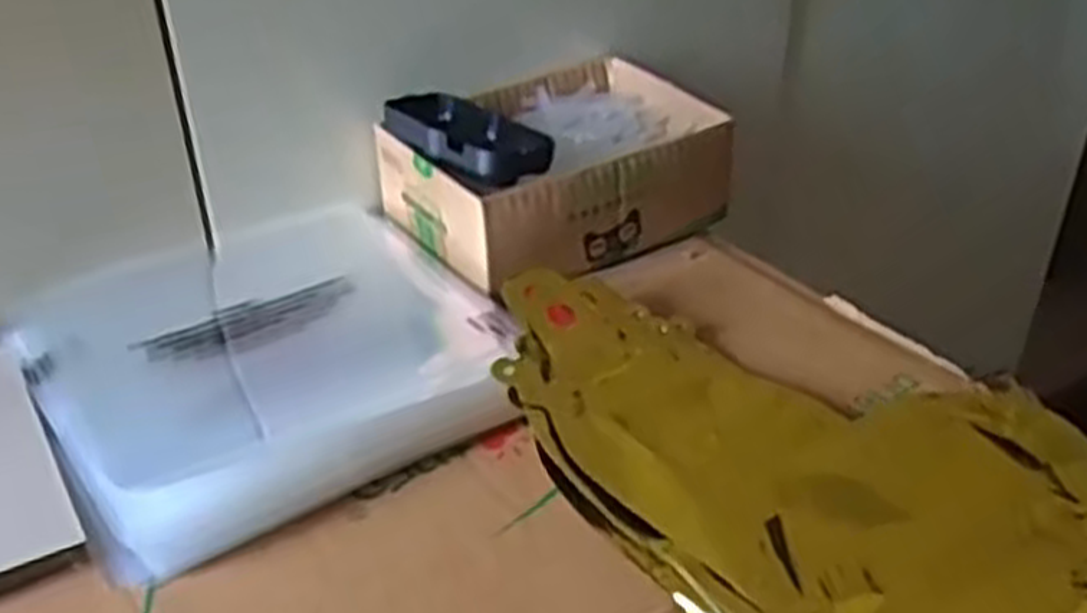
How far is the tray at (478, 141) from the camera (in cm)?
64.7
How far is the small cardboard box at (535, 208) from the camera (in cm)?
68.9
